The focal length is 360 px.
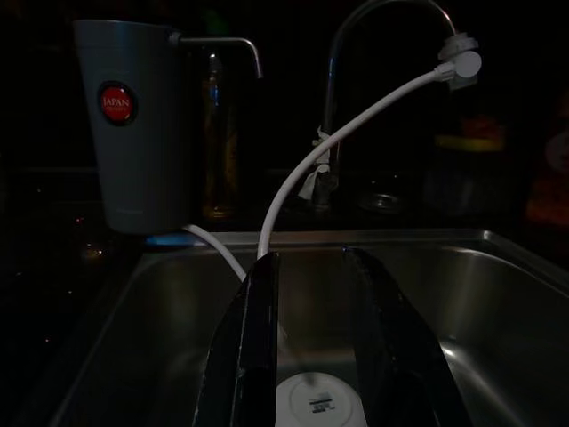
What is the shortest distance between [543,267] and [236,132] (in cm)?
44.8

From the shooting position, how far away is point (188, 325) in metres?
0.493

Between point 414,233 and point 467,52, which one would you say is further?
point 414,233

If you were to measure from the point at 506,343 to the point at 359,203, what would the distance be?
11.06 inches

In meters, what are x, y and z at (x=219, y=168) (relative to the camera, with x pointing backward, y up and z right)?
(-0.507, 0.054, -0.096)

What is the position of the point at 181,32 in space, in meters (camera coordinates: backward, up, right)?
(-0.401, 0.195, -0.118)

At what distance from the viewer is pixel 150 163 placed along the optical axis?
429 millimetres

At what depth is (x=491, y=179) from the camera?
564 mm

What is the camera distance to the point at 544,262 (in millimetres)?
470

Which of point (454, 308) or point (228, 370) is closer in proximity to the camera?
point (228, 370)

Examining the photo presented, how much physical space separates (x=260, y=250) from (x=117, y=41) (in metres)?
0.268

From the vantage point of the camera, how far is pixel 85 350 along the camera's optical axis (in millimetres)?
292

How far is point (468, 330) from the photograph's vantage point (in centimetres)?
52.8

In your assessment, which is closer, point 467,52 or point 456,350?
point 467,52

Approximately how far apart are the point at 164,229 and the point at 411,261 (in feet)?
1.158

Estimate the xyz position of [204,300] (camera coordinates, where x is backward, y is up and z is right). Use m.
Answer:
(-0.496, -0.130, -0.114)

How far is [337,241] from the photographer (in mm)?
524

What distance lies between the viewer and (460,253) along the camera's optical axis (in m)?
0.524

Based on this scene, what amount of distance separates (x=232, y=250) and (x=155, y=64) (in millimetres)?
253

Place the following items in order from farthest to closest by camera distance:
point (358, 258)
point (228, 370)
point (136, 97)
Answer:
point (136, 97) → point (358, 258) → point (228, 370)

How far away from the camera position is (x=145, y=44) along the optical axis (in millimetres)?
385

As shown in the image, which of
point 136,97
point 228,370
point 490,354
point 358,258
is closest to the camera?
point 228,370

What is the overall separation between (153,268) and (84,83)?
231 mm
